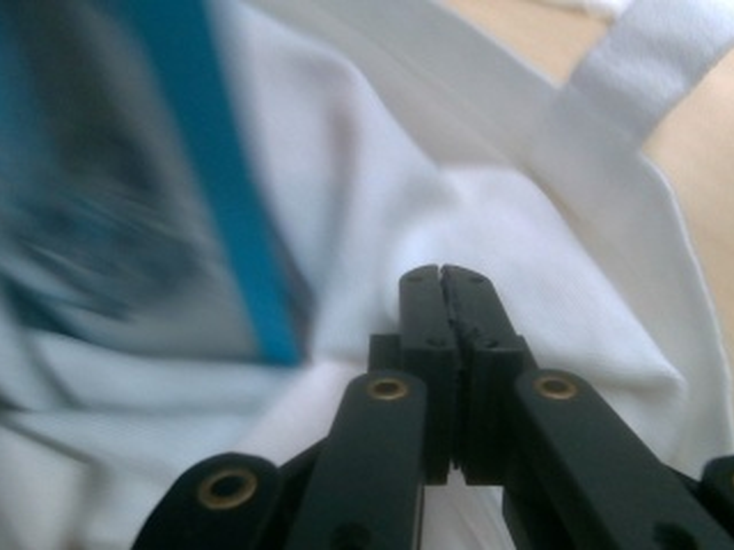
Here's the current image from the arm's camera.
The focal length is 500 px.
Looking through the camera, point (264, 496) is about 2 in away.
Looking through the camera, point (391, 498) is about 2 in away.
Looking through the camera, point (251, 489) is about 2 in away.
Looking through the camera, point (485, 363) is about 3 in away.
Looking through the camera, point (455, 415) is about 3 in away.
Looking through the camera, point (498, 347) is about 3 in away.
